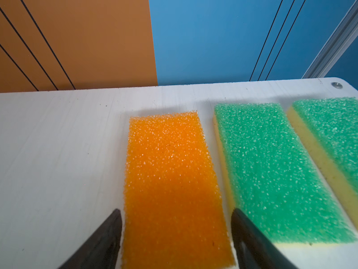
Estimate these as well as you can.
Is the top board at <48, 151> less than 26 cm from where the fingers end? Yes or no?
yes
